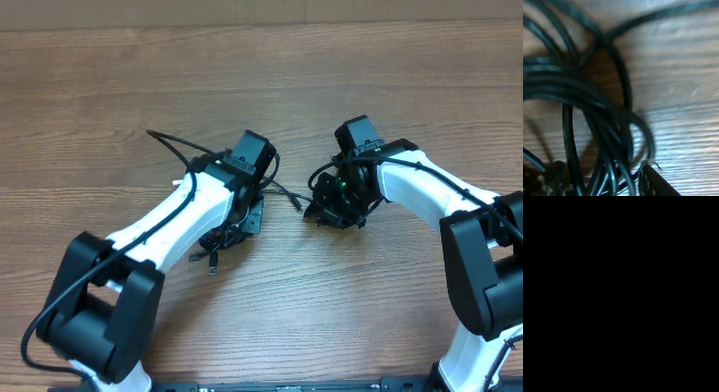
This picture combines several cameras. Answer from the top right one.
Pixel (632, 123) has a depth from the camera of 118 mm.
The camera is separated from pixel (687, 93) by 114 mm.
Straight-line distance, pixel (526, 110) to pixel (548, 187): 62 mm.
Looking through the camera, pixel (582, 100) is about 103 mm away.
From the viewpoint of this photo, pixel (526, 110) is 114 mm away.
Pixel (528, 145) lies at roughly 122 mm from the camera.
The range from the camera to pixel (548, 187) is 66 mm.
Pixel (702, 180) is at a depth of 133 mm.
